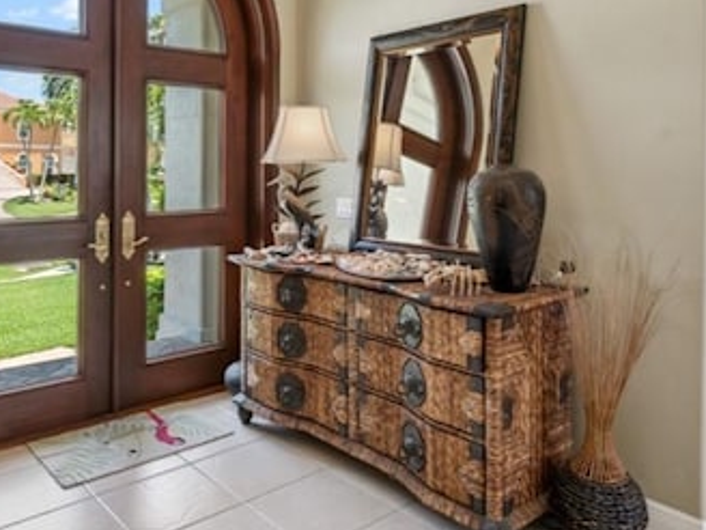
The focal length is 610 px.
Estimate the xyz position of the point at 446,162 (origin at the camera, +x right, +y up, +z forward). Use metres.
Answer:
(0.45, 0.51, 2.94)

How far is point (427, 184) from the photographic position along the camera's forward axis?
3.04 meters

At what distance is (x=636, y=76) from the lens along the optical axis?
7.59 ft

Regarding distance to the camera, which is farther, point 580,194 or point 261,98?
point 261,98

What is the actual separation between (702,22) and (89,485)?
306 cm

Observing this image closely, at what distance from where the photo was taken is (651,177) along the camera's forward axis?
2.33 m

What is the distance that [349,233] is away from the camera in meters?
3.47

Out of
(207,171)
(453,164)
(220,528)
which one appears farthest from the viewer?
(207,171)

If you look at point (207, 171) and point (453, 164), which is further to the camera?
point (207, 171)

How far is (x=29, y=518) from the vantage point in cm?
251

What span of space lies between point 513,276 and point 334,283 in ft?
2.69

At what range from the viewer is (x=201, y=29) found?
3.51 metres

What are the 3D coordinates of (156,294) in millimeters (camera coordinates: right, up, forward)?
(-1152, -150, 3552)

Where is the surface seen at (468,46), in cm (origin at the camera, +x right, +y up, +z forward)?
(55, 105, 281)

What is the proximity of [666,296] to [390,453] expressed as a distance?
1.25 metres

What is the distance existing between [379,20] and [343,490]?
2.34 meters

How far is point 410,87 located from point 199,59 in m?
1.32

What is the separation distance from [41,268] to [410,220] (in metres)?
1.92

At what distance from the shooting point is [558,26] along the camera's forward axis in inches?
98.5

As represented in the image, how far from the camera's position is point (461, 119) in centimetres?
287

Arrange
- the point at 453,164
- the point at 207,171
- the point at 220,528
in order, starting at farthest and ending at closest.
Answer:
the point at 207,171, the point at 453,164, the point at 220,528

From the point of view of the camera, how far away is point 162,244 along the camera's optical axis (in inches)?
138
